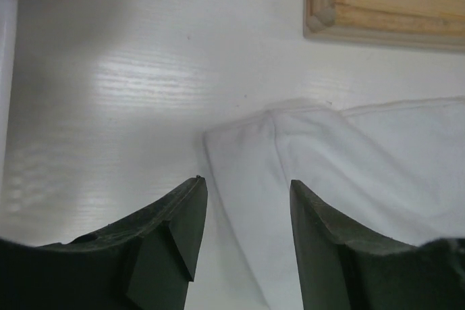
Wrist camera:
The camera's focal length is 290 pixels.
* **camera depth of the white garment at (380, 157):** 33.2 cm.
* **the white garment at (380, 157) horizontal side vs hand:** Right.
